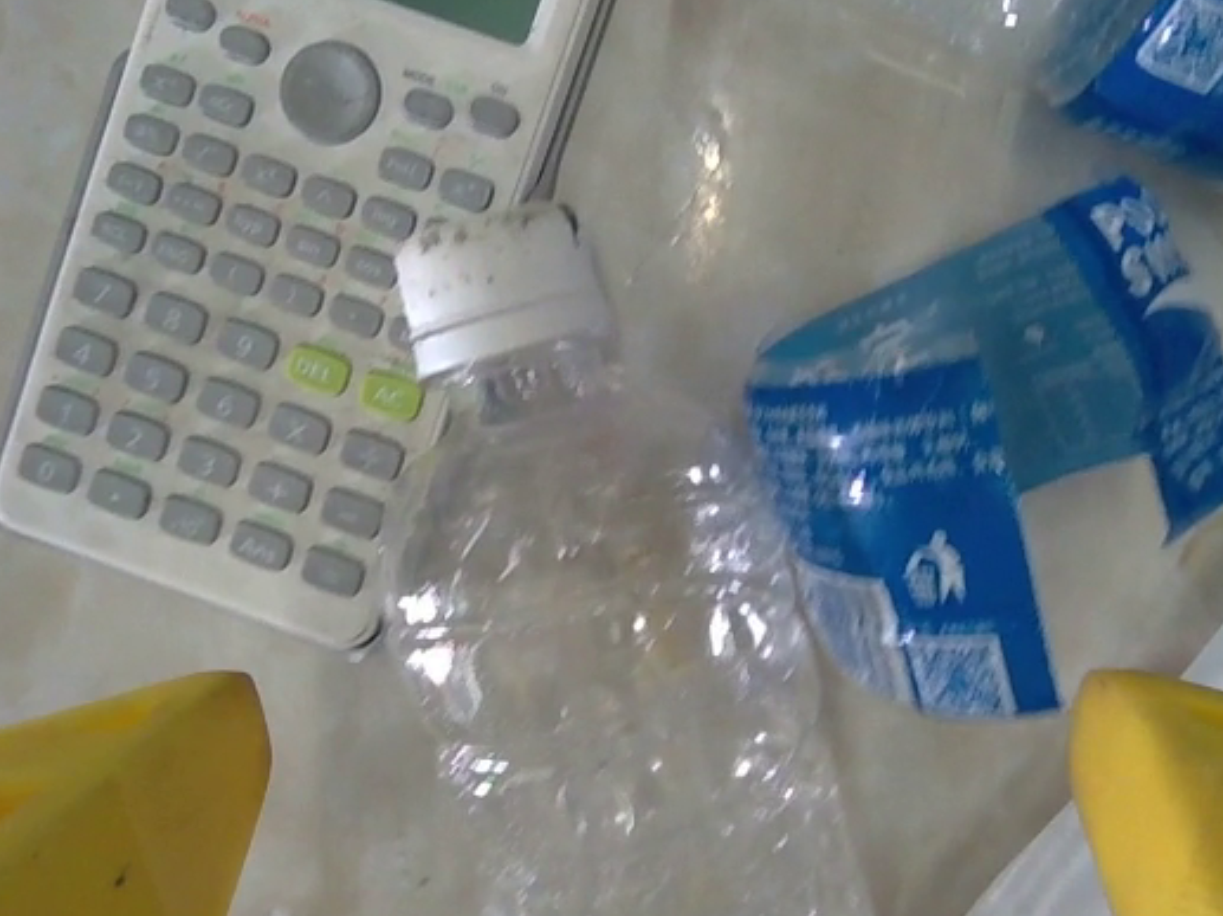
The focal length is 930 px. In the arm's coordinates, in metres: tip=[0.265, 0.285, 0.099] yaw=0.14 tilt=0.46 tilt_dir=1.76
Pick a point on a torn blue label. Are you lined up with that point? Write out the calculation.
Torn blue label: pixel (994, 455)
Where the gripper would land: (675, 555)
Gap right in the picture ≈ 0.038 m
Gap up in the picture ≈ 0.025 m
Picture right, in the arm's axes = (cos(yaw), sin(yaw)) = (cos(0.14), sin(0.14)) = (0.990, 0.140)
Picture up, in the arm's axes = (-sin(yaw), cos(yaw)) = (-0.140, 0.990)
Move = gap right × picture right + gap up × picture up = 0.038 × (0.990, 0.140) + 0.025 × (-0.140, 0.990) = (0.034, 0.030) m
Goal = tip + move = (0.265, 0.285) + (0.034, 0.030) = (0.299, 0.315) m
Length of the move = √(0.034² + 0.030²) = 0.045 m
Lined up (within 0.02 m)? 0.045 ≥ 0.02, so no
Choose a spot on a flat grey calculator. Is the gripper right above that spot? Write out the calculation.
Flat grey calculator: pixel (261, 266)
Where the gripper would land: (675, 555)
Gap right in the picture ≈ -0.075 m
Gap up in the picture ≈ 0.055 m
Picture right, in the arm's axes = (cos(yaw), sin(yaw)) = (cos(0.14), sin(0.14)) = (0.990, 0.140)
Picture up, in the arm's axes = (-sin(yaw), cos(yaw)) = (-0.140, 0.990)
Move = gap right × picture right + gap up × picture up = -0.075 × (0.990, 0.140) + 0.055 × (-0.140, 0.990) = (-0.082, 0.044) m
Goal = tip + move = (0.265, 0.285) + (-0.082, 0.044) = (0.183, 0.329) m
Length of the move = √((-0.082)² + 0.044²) = 0.093 m
Lined up (within 0.02 m)? 0.093 ≥ 0.02, so no
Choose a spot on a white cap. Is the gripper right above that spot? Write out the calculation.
White cap: pixel (507, 292)
Where the gripper would land: (675, 555)
Gap right in the picture ≈ -0.024 m
Gap up in the picture ≈ 0.047 m
Picture right, in the arm's axes = (cos(yaw), sin(yaw)) = (cos(0.14), sin(0.14)) = (0.990, 0.140)
Picture up, in the arm's axes = (-sin(yaw), cos(yaw)) = (-0.140, 0.990)
Move = gap right × picture right + gap up × picture up = -0.024 × (0.990, 0.140) + 0.047 × (-0.140, 0.990) = (-0.030, 0.043) m
Goal = tip + move = (0.265, 0.285) + (-0.030, 0.043) = (0.235, 0.328) m
Length of the move = √((-0.030)² + 0.043²) = 0.052 m
Lined up (within 0.02 m)? 0.052 ≥ 0.02, so no
